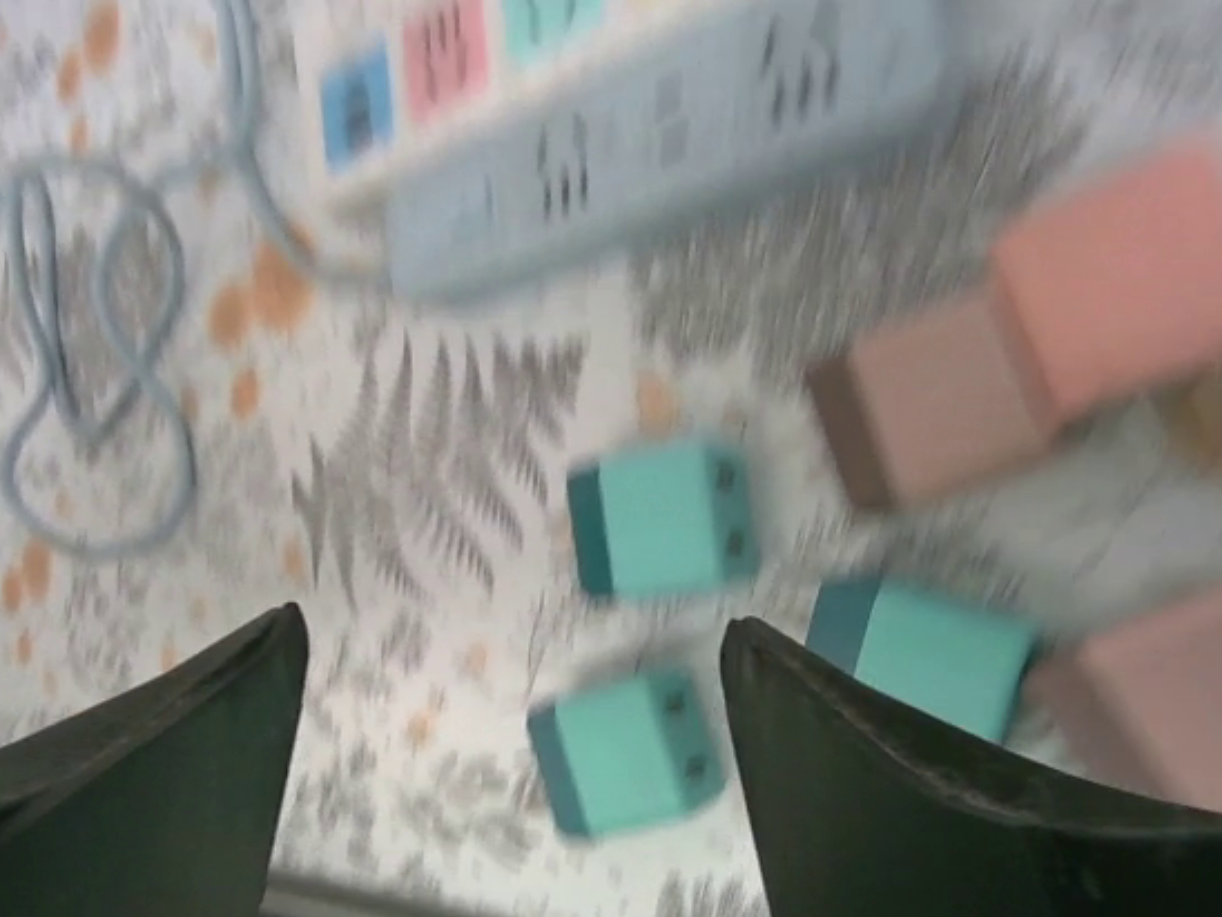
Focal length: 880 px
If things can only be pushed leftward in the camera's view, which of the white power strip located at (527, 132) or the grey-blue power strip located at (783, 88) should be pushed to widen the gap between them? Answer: the white power strip
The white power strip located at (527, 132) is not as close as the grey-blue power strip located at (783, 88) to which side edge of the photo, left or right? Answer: right
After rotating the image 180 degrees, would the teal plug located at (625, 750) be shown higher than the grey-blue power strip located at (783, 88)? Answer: yes
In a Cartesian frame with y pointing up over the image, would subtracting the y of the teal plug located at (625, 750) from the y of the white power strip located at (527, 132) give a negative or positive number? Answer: positive
